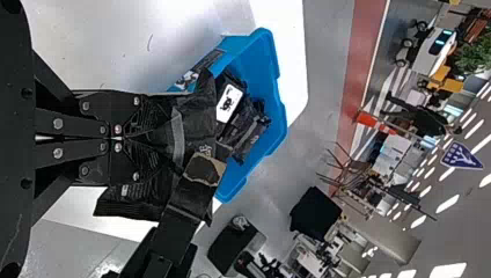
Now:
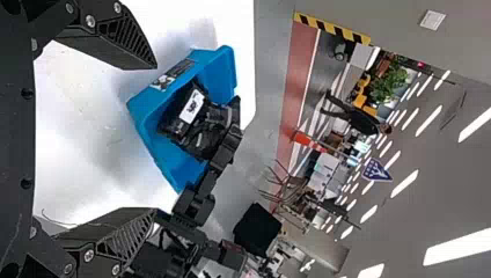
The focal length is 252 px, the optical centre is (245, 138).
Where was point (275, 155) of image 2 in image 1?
[335, 138]
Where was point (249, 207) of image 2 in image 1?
[307, 191]
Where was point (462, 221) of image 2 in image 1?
out of view
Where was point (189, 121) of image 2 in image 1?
[224, 120]
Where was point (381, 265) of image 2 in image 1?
[462, 265]
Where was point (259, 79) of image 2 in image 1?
[317, 56]
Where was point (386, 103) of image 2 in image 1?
[477, 74]
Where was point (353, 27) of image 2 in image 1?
out of view
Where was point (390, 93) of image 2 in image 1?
[485, 60]
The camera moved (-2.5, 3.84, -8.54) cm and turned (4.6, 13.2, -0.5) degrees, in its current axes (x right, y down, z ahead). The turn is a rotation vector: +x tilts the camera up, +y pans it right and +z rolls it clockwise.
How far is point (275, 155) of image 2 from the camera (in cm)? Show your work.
Match in image 1: (335, 138)
Lens distortion: small
Corrected for the turn = (335, 138) rotated by (-4.6, -13.2, 0.5) degrees = (274, 158)
Shift in y = 158 − 155 = 3 px, too small to triangulate
Depth ≈ 496.9 cm
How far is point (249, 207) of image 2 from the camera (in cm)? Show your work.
Match in image 1: (307, 191)
Lens distortion: small
Corrected for the turn = (307, 191) rotated by (-4.6, -13.2, 0.5) degrees = (248, 211)
Shift in y = 211 − 207 = 4 px, too small to triangulate
Depth ≈ 500.0 cm
